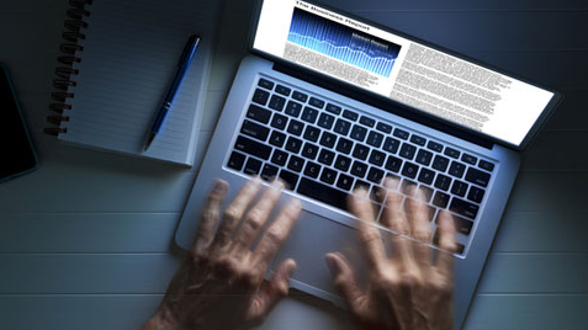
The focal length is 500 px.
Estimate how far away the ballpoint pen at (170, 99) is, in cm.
78.3
